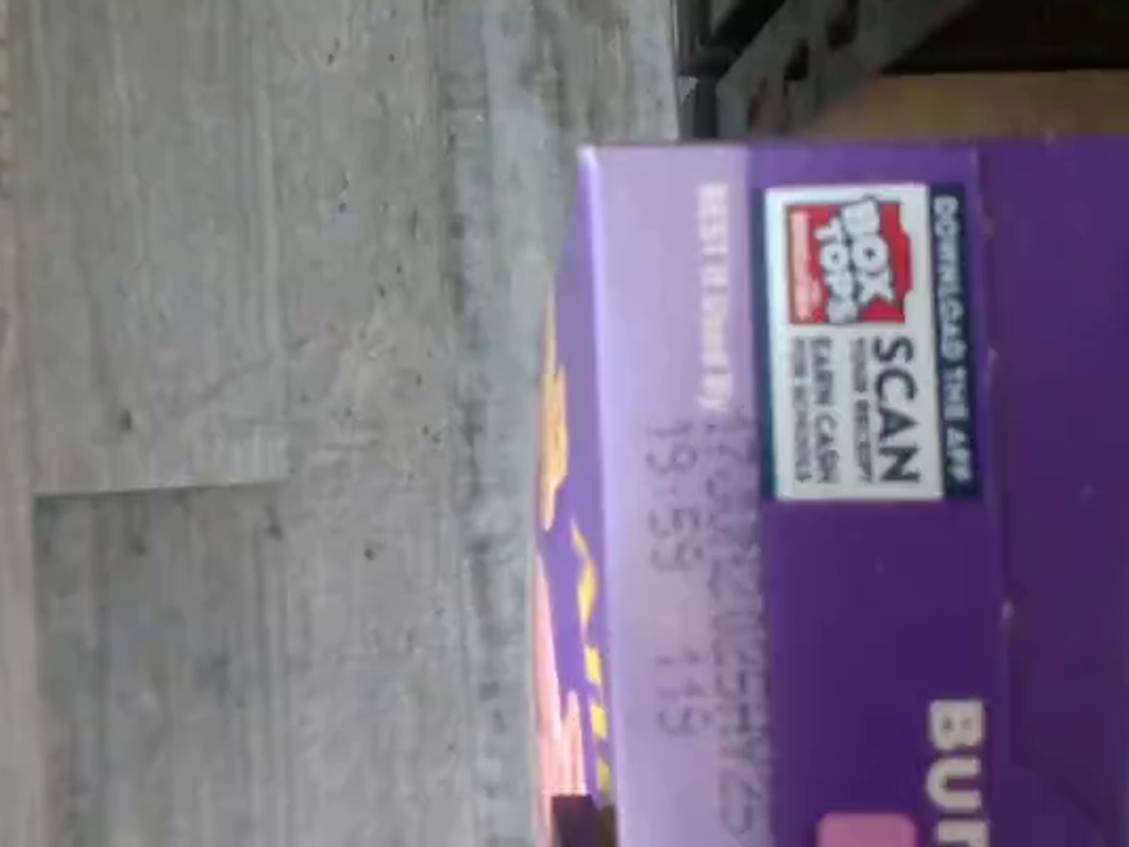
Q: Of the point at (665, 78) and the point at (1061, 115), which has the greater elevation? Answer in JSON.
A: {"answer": "point at (1061, 115)"}
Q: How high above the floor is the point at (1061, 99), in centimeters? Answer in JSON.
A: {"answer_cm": 8.0}
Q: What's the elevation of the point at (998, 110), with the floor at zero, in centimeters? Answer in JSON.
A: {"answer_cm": 7.9}
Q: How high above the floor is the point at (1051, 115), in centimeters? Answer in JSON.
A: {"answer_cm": 7.9}
